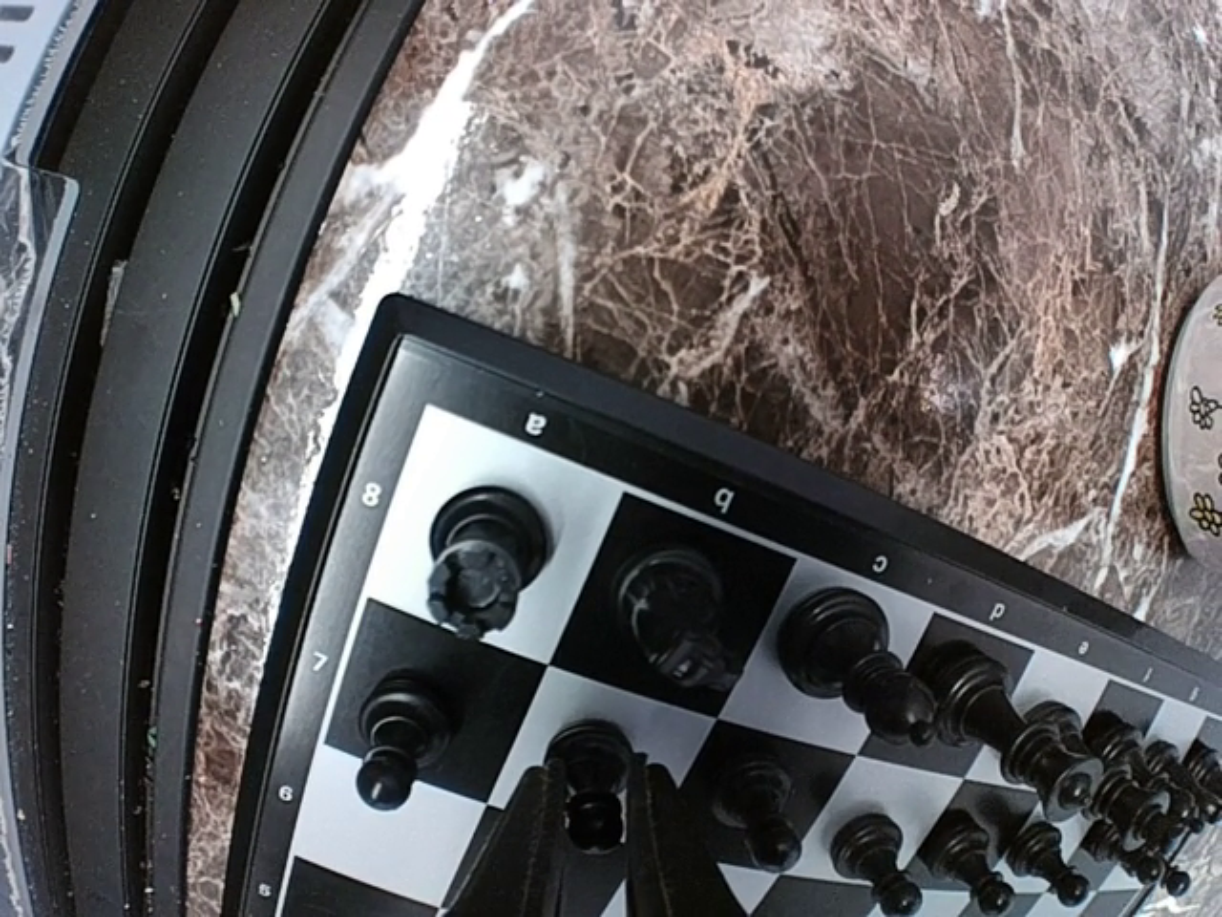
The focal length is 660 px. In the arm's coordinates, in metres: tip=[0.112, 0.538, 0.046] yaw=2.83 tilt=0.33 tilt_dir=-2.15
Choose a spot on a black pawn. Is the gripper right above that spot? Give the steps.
Black pawn: at (596, 759)
Where the gripper would land: (582, 706)
Gap right in the image ≈ 0.000 m
Gap up in the image ≈ 0.005 m (as if seen from straight overhead; perspective puts the point's pixel below the landing spot)
Image right, in the arm's axes = (cos(yaw), sin(yaw)) = (cos(2.83), sin(2.83)) = (-0.952, 0.307)
Image up, in the arm's axes = (-sin(yaw), cos(yaw)) = (-0.307, -0.952)
Move = gap right × image right + gap up × image up = 0.000 × (-0.952, 0.307) + 0.005 × (-0.307, -0.952) = (-0.002, -0.005) m
Goal = tip + move = (0.112, 0.538) + (-0.002, -0.005) = (0.110, 0.533) m
Distance to move = √((-0.002)² + (-0.005)²) = 0.005 m
Lined up (within 0.02 m)? 0.005 < 0.02, so yes
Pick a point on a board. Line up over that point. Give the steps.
Board: at (411, 363)
Where the gripper would land: (582, 706)
Gap right in the image ≈ -0.027 m
Gap up in the image ≈ 0.066 m
Image right, in the arm's axes = (cos(yaw), sin(yaw)) = (cos(2.83), sin(2.83)) = (-0.952, 0.307)
Image up, in the arm's axes = (-sin(yaw), cos(yaw)) = (-0.307, -0.952)
Move = gap right × image right + gap up × image up = -0.027 × (-0.952, 0.307) + 0.066 × (-0.307, -0.952) = (0.005, -0.071) m
Goal = tip + move = (0.112, 0.538) + (0.005, -0.071) = (0.117, 0.467) m
Distance to move = √(0.005² + (-0.071)²) = 0.071 m
Already lined up (within 0.02 m)? 0.071 ≥ 0.02, so no
